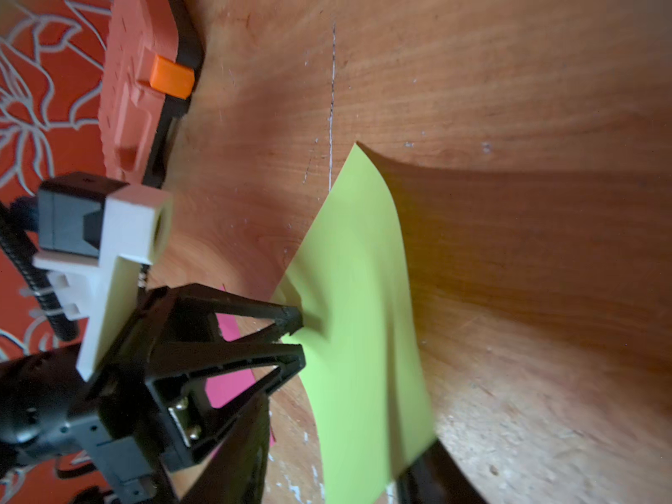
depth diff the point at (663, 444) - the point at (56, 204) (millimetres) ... -34
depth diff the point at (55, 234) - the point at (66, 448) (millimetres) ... -30
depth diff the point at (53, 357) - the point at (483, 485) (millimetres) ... 35
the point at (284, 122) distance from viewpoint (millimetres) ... 219
